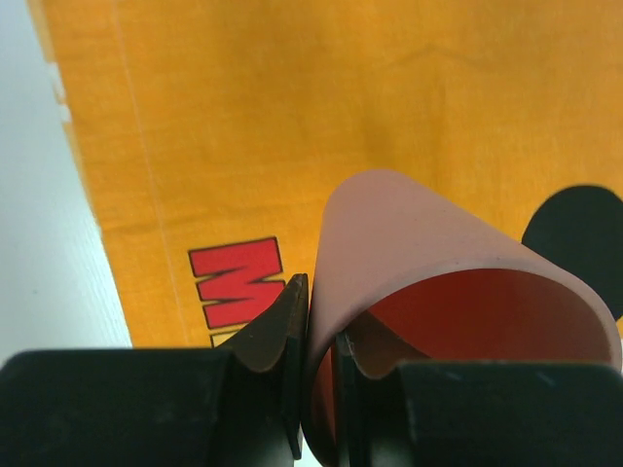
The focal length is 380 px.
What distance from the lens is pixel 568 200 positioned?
35.2 centimetres

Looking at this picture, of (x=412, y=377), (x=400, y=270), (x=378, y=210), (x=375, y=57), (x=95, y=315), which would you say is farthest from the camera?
(x=95, y=315)

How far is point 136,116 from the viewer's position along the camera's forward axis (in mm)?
285

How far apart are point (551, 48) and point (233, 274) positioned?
0.330 meters

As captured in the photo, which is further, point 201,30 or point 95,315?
point 95,315

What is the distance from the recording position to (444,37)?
0.990 ft

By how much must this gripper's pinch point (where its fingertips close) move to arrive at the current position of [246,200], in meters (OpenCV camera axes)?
(-0.058, -0.046, 0.162)

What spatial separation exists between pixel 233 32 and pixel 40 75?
142 mm

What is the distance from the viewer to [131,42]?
27.3 cm

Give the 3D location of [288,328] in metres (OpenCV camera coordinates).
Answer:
(-0.007, 0.022, 0.090)

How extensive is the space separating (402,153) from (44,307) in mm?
325

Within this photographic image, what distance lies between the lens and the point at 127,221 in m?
0.303

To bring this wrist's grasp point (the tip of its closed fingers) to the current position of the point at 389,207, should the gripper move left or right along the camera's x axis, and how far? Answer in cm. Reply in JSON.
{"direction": "right", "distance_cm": 2.5}

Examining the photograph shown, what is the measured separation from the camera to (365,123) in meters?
0.309

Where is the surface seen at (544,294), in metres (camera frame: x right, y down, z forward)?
(0.064, 0.017, 0.106)

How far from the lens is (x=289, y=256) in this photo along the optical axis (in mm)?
328

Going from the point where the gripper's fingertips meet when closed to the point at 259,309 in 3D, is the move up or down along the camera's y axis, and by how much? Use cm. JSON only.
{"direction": "down", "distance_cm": 4.8}

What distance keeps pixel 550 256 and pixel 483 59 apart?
195 mm

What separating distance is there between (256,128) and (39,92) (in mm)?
158

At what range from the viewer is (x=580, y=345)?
99 mm

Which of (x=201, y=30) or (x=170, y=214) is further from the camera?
(x=170, y=214)

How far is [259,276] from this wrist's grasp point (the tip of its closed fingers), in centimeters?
18.8

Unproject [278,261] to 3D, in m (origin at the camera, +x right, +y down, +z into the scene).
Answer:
(-0.032, 0.023, 0.328)

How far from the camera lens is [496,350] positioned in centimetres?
12.9

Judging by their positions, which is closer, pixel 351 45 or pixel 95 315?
pixel 351 45

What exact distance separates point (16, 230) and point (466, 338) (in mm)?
331

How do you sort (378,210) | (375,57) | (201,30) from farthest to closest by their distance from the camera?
1. (375,57)
2. (201,30)
3. (378,210)
